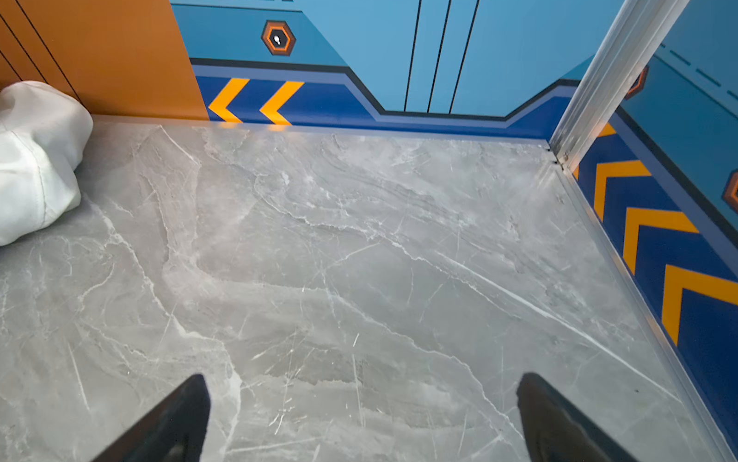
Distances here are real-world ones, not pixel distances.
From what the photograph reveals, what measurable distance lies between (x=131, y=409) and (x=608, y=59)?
2.068 feet

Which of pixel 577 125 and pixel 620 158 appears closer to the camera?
pixel 620 158

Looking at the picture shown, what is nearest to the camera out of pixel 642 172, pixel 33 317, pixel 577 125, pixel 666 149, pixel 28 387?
pixel 28 387

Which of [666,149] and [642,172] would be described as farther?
[642,172]

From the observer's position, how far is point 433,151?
1.492 ft

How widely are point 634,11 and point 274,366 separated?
54.6 cm

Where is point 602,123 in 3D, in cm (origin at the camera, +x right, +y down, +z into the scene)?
(34.0, -14.7, 45.0)

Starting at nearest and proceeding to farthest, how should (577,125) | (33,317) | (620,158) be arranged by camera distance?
(33,317) → (620,158) → (577,125)

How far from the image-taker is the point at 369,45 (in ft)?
1.368

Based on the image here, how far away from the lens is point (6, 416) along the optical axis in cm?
24.0

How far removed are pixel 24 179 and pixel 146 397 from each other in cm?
23.7

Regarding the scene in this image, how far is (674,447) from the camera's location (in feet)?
0.842

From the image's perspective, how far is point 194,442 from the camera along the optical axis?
89mm

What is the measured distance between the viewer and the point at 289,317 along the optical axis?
297 millimetres

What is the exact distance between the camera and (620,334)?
1.007 feet

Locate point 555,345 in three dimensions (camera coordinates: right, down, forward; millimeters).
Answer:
(172, 98, 298)

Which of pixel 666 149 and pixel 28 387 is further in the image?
pixel 666 149

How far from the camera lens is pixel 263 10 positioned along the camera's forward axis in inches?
15.19

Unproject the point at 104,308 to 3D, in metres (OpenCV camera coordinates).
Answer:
(-0.248, 0.067, 0.292)

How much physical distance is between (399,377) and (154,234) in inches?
11.64

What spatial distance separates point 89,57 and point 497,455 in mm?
666

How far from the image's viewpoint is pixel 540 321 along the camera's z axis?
12.20 inches

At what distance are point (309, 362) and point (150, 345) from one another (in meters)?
0.140
